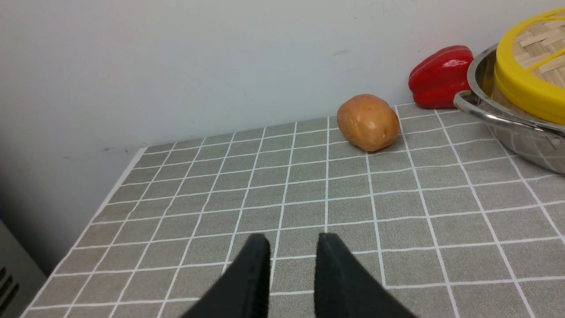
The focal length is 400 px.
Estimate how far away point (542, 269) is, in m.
0.30
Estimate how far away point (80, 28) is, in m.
0.53
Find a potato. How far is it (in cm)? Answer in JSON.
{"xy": [368, 121], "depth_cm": 45.7}
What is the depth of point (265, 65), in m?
0.55
